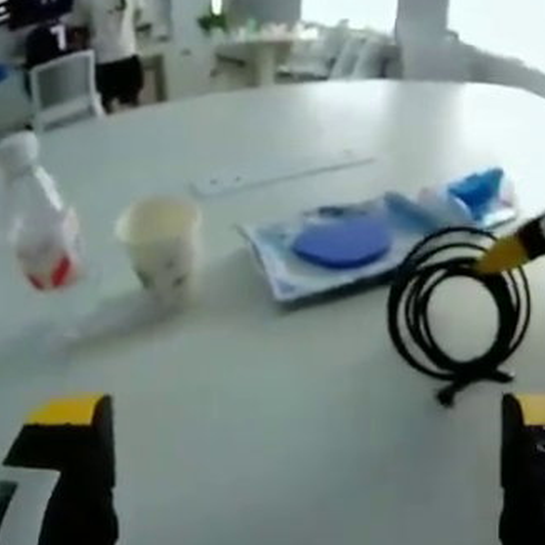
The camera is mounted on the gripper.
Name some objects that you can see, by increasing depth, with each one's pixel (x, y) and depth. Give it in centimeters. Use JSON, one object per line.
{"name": "paper cup", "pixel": [160, 235], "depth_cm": 28.7}
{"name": "blue oval object", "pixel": [349, 242], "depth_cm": 36.0}
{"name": "crumpled blue object", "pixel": [479, 190], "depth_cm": 43.1}
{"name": "white chair", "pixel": [64, 92], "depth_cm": 160.3}
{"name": "white chair", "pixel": [370, 62], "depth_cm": 216.2}
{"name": "white chair", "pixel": [310, 59], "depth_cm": 272.5}

